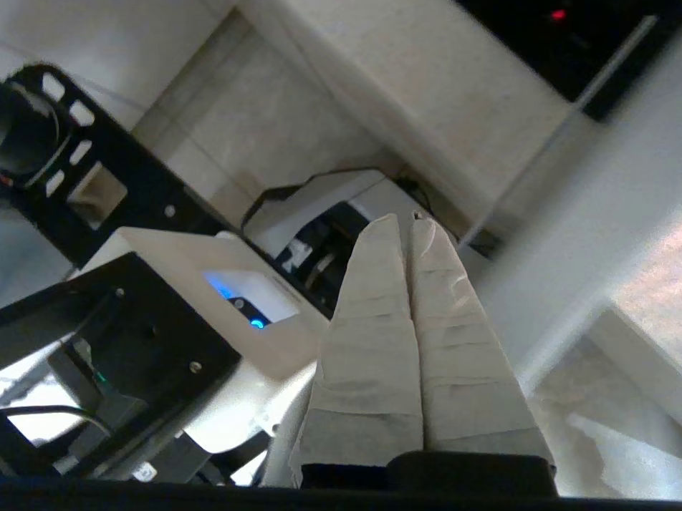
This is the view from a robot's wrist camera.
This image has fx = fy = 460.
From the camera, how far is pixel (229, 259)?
16.3 inches.
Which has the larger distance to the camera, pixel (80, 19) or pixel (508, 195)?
Pixel (80, 19).
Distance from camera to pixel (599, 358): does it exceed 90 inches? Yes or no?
No.
